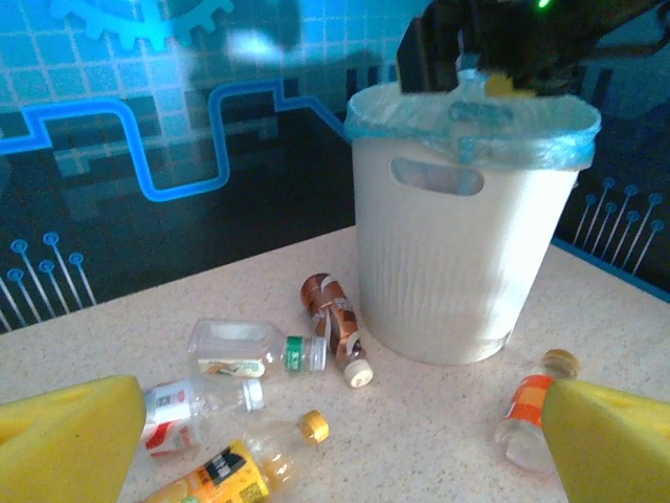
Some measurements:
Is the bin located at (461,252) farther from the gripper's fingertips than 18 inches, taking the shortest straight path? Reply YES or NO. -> NO
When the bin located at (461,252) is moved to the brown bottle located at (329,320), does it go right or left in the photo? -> Left
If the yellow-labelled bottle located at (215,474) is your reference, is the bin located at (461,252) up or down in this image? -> Up
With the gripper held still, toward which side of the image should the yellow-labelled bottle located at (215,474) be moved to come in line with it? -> Right
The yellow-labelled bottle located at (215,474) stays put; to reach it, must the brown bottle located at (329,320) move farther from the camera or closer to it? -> Closer
